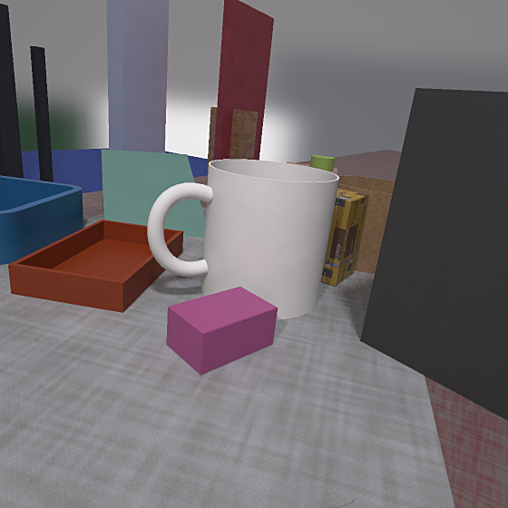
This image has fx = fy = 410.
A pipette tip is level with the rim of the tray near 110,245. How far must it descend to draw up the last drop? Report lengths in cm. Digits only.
1.6

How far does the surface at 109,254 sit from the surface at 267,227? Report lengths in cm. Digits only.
15.1

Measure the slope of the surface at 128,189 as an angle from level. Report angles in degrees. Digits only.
26

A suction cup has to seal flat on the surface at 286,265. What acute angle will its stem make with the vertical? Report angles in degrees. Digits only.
89

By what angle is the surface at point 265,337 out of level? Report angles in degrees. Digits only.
90

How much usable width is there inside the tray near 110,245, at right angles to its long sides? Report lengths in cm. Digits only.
6.7

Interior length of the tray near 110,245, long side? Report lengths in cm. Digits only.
10.7

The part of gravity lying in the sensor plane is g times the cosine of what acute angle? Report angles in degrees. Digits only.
20

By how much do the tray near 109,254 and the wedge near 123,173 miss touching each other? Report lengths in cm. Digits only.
0.8

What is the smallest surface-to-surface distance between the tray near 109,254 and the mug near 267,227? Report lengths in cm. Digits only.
1.4

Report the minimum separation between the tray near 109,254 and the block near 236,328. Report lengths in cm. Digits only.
4.4

